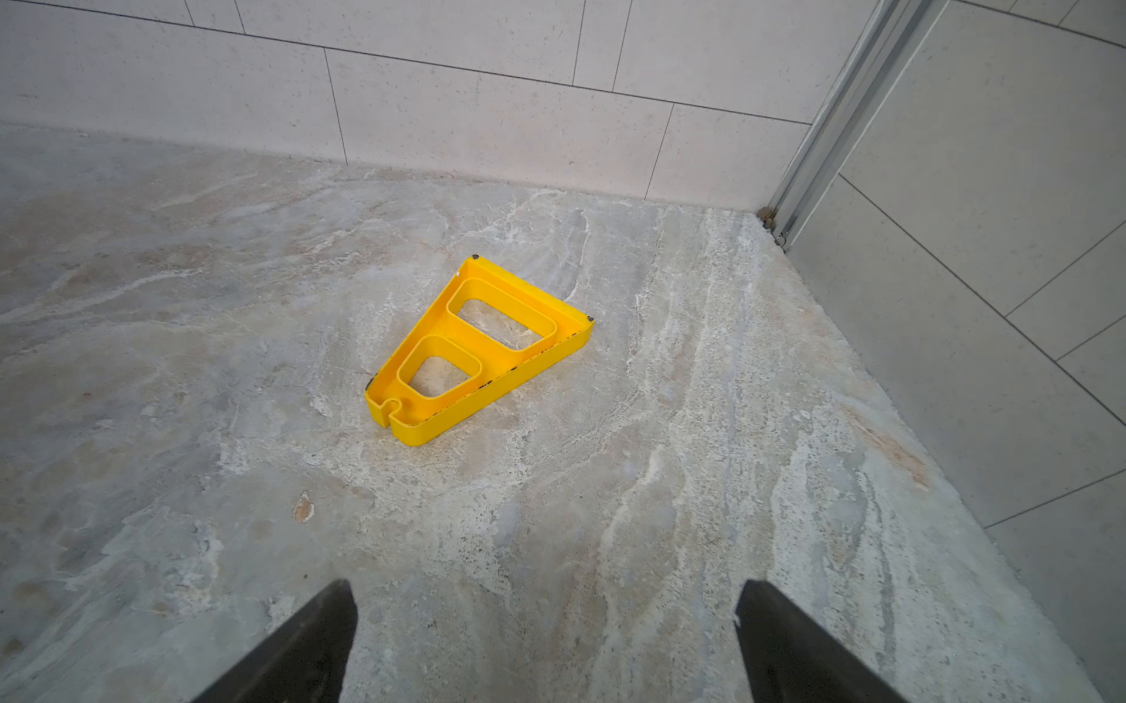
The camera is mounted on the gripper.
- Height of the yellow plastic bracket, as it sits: 0.02 meters.
